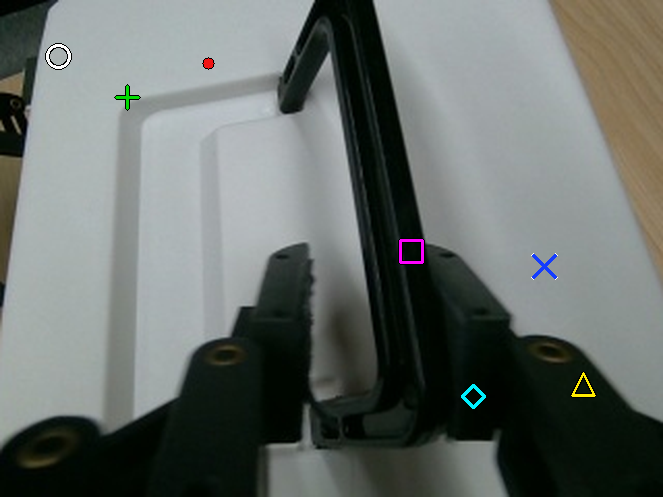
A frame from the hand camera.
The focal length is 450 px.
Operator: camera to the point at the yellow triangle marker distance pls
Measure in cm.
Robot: 6.1 cm
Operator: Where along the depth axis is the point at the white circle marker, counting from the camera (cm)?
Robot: 18.7 cm
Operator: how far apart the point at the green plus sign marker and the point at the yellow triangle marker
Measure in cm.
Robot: 18.0 cm
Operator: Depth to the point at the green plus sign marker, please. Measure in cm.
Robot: 17.6 cm
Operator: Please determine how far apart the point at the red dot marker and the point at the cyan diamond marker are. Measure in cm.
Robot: 16.0 cm
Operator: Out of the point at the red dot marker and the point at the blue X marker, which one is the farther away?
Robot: the point at the red dot marker
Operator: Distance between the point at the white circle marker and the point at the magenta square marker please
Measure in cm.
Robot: 18.8 cm
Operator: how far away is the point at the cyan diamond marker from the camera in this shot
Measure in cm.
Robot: 7.2 cm
